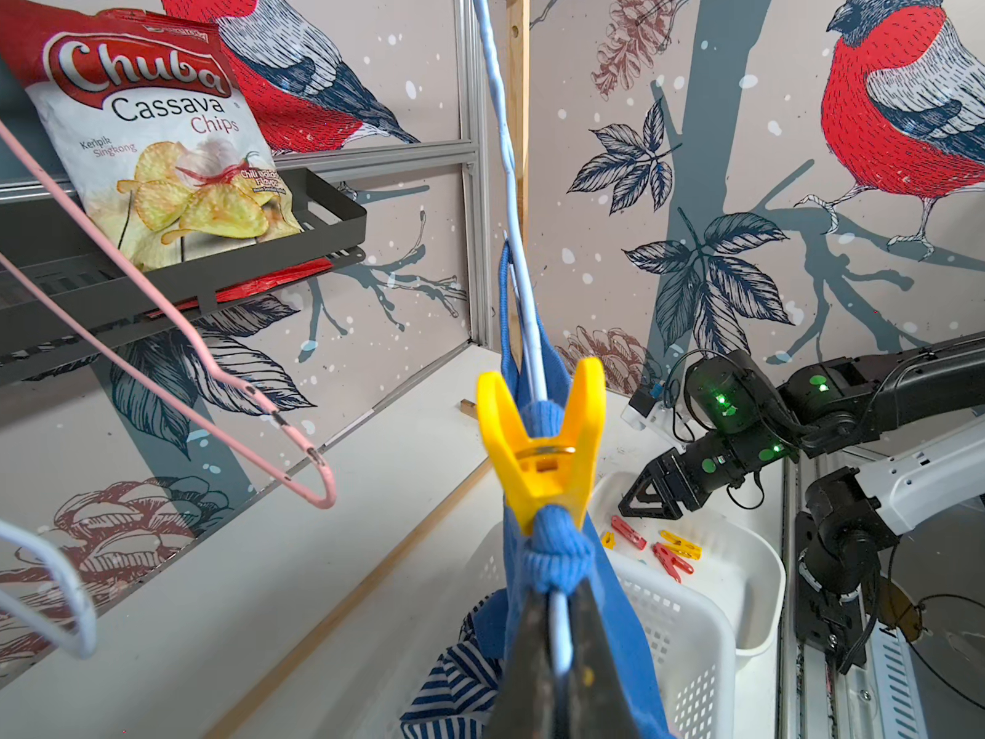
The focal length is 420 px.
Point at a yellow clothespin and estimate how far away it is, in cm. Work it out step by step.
Position in the image: (545, 470)
Endpoints: (489, 456), (599, 440)
Size in pixels = sqrt((599 - 489)**2 + (456 - 440)**2) = 111 px
Actual size ~ 2.3 cm
Distance = focal length * actual size / size in pixels = 420 * 2.3 / 111 = 8.7 cm
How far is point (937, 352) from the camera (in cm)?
39.0
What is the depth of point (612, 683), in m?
0.065
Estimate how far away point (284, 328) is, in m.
0.664
